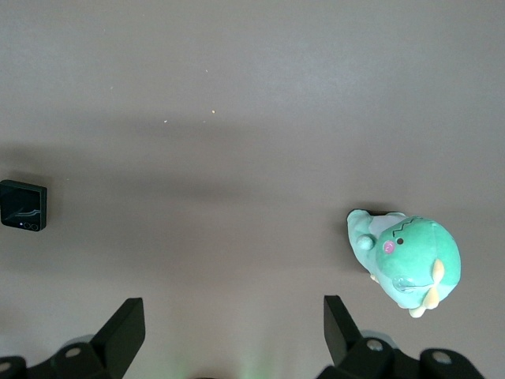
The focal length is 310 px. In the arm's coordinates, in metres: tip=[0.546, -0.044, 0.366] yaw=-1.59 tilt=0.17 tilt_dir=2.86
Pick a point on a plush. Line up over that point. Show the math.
Plush: pixel (409, 254)
Spot straight below the gripper: (255, 165)
Error right in the picture ≈ 0.198 m
Error up in the picture ≈ -0.083 m
Picture right, in the arm's axes = (cos(yaw), sin(yaw)) = (cos(-1.59), sin(-1.59)) = (-0.019, -1.000)
Picture up, in the arm's axes = (-sin(yaw), cos(yaw)) = (1.000, -0.019)
Move = error right × picture right + error up × picture up = 0.198 × (-0.019, -1.000) + (-0.083) × (1.000, -0.019) = (-0.087, -0.196) m
Goal = tip + move = (0.546, -0.044) + (-0.087, -0.196) = (0.459, -0.240) m
Distance to move = √((-0.087)² + (-0.196)²) = 0.214 m
Lined up before the move (within 0.02 m)? 0.214 ≥ 0.02, so no
